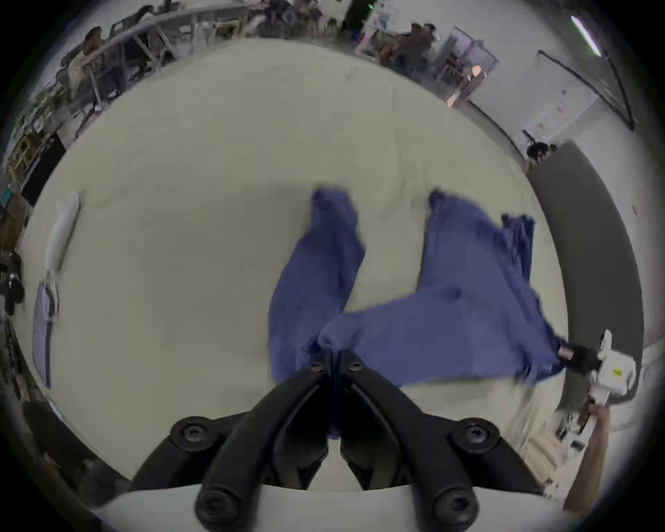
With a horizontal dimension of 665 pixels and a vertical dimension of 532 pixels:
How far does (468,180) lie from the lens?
1.241 ft

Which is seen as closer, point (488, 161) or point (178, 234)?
point (178, 234)

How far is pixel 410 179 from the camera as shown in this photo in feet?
0.981

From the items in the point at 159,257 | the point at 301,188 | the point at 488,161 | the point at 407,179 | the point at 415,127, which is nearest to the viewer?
the point at 159,257

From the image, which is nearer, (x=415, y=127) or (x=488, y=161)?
(x=415, y=127)

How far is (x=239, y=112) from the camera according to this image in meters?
0.249

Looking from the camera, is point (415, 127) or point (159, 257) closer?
point (159, 257)

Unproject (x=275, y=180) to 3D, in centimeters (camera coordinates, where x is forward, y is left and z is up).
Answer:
(22.3, 7.2, 10.7)

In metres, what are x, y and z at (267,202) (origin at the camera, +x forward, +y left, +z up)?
(0.211, 0.075, 0.073)

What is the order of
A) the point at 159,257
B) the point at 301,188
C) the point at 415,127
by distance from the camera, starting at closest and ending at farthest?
the point at 159,257 → the point at 301,188 → the point at 415,127

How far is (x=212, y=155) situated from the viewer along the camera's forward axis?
21.0cm

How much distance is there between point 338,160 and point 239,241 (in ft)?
0.596

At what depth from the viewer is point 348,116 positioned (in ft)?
1.042

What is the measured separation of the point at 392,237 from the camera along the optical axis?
0.245 meters

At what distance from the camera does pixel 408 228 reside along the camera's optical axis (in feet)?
0.847

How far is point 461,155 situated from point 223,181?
58.2 cm

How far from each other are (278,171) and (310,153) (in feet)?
0.201

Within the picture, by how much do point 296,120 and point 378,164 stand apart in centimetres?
15.9

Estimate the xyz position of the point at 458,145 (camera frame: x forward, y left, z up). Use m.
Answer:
(0.446, -0.379, 0.367)

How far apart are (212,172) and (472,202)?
1.575ft

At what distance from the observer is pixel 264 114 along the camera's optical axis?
0.855 ft

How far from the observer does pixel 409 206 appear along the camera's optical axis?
27.3 cm

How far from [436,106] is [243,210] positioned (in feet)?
2.841
